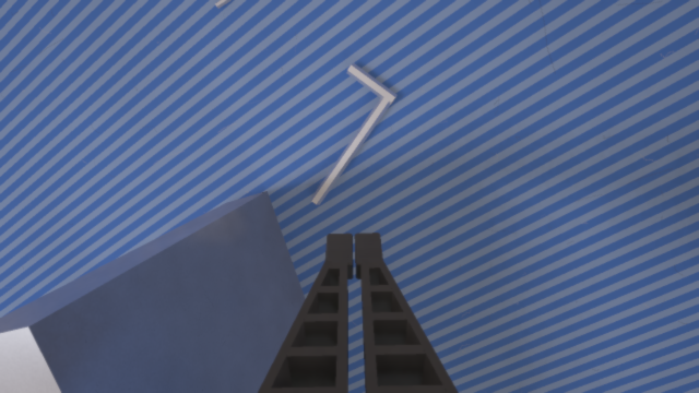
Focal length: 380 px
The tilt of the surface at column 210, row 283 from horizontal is 90 degrees.
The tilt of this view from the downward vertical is 17 degrees.
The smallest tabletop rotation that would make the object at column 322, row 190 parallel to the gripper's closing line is 54 degrees.
